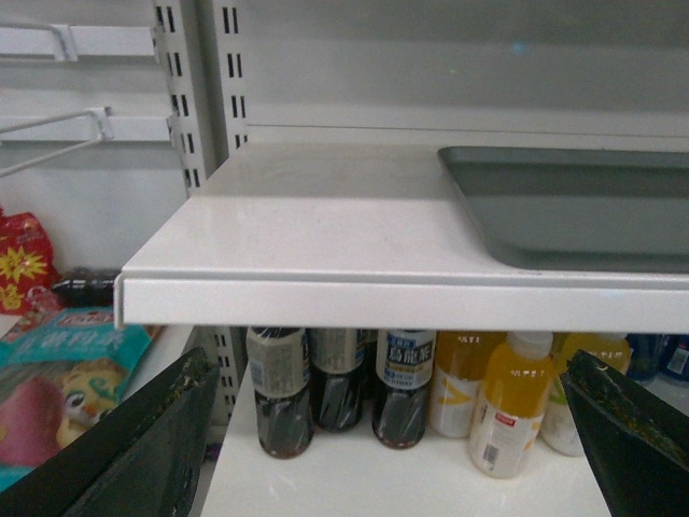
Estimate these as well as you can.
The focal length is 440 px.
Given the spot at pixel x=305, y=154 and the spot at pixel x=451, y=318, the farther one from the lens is the spot at pixel x=305, y=154.
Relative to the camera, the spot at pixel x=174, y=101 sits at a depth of 583 millimetres.
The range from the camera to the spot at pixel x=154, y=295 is 287 millimetres.
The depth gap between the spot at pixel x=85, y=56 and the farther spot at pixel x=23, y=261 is 88 millimetres.
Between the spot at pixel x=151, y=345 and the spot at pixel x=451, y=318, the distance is 471 millimetres.
